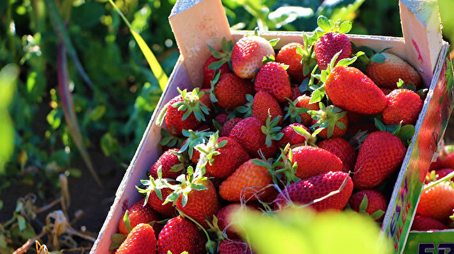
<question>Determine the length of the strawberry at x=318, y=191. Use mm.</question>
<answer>47</answer>
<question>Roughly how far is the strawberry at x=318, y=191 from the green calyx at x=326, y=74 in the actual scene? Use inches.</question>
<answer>3.7</answer>
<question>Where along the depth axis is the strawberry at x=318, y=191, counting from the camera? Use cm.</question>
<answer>46.6</answer>
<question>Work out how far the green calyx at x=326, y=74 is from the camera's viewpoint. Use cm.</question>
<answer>52.1</answer>
